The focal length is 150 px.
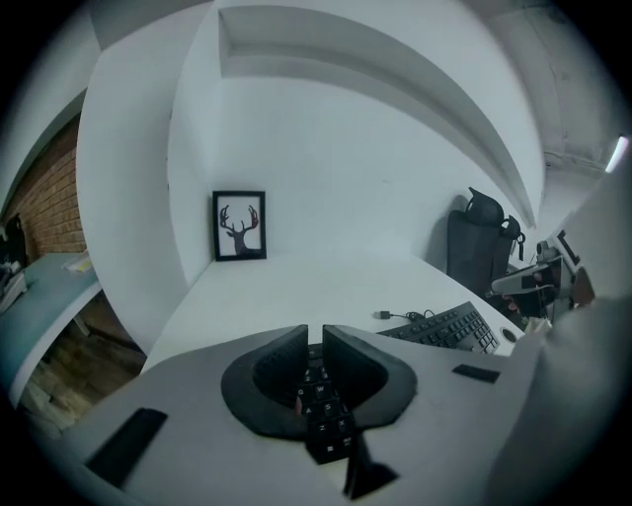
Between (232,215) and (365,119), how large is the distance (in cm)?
52.3

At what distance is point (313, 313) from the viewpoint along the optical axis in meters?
0.259

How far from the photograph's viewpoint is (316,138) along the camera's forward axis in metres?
0.383

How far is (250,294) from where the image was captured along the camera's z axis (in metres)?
0.287

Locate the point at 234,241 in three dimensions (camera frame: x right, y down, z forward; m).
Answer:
(-0.236, -0.029, 0.397)

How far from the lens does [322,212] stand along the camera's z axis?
47.4 cm

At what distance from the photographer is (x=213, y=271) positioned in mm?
339

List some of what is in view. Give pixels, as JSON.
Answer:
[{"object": "keyboard", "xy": [449, 328]}]

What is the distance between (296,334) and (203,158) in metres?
0.458

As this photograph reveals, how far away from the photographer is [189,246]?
0.921 ft

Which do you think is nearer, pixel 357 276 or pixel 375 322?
pixel 375 322

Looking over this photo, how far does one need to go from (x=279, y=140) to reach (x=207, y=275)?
413mm

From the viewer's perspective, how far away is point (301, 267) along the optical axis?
1.370 feet

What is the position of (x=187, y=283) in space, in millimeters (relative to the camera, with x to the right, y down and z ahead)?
(-289, 71, 268)

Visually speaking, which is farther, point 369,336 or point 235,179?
point 235,179

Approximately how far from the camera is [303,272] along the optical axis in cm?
39.4

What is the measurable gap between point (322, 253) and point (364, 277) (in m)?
0.177
